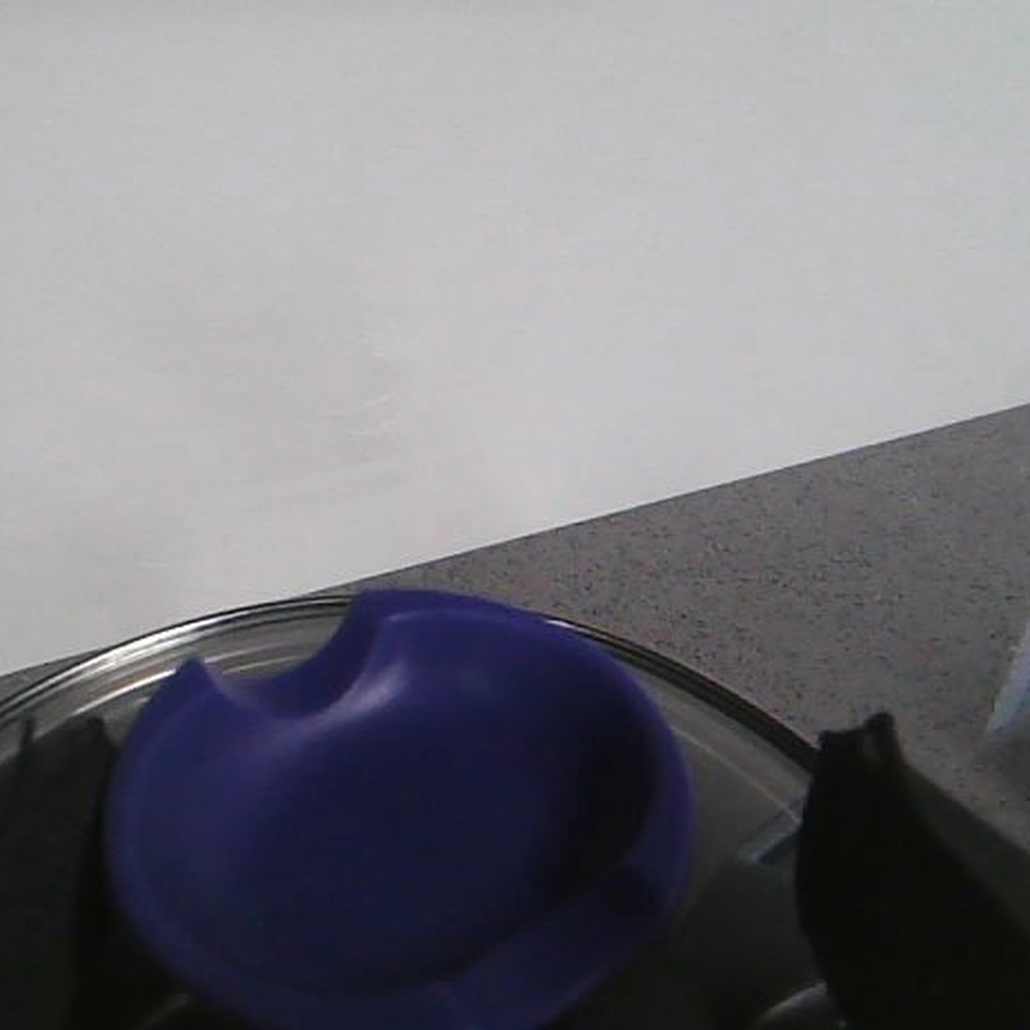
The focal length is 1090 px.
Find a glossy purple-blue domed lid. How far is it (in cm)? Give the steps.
Position in the image: (390, 846)
Edges: (107, 823), (690, 823)
Apparent size = 690 - 107 = 583 px
Actual size: about 5.8 cm
Distance = focal length * actual size / apparent size = 1090 * 5.8 / 583 = 10.8 cm
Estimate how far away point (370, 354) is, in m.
0.404
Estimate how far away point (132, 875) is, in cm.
10.3
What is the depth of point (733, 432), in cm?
51.9
